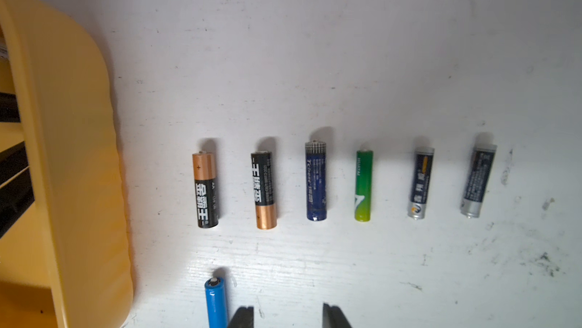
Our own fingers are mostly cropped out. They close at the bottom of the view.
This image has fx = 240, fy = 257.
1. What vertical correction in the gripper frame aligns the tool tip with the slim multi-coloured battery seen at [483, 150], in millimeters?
Up by 38 millimeters
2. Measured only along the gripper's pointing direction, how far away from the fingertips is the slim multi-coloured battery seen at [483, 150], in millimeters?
Approx. 73 millimeters
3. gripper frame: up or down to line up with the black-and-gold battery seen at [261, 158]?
Up
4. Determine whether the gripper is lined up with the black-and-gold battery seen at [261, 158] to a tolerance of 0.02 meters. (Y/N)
N
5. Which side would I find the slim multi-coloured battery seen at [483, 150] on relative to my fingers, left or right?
Right
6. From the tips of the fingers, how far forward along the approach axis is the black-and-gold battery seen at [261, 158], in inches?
Approx. 3.1 inches
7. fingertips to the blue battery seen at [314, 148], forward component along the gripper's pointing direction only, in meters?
Approx. 0.078 meters
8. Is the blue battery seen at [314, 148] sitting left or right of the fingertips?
Right
